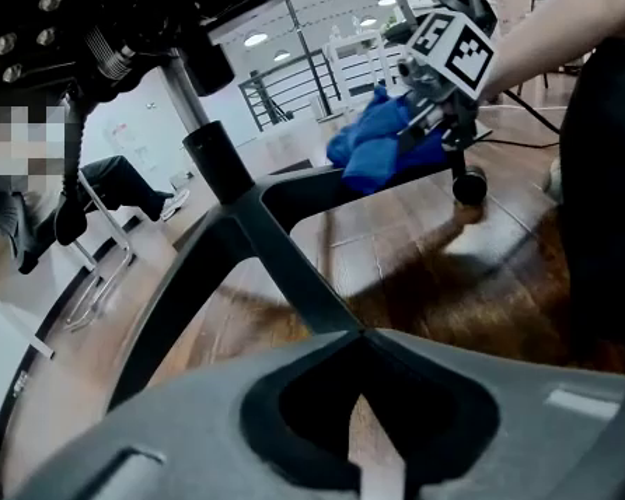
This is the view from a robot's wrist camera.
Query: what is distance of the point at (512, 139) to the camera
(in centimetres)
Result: roughly 38.1 cm
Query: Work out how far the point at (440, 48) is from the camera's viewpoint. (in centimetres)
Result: roughly 12.0 cm
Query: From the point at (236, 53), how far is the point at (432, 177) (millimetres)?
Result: roughly 5943 mm
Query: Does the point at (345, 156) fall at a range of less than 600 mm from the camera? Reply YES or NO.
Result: YES
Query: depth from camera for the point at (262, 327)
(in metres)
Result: roughly 0.320 m
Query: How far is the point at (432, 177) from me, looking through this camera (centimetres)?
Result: roughly 40.5 cm
